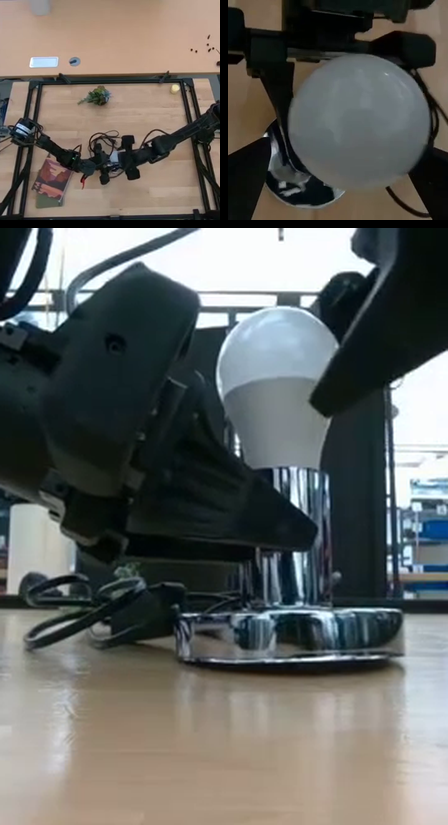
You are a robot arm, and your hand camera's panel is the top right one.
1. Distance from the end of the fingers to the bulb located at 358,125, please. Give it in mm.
30 millimetres.
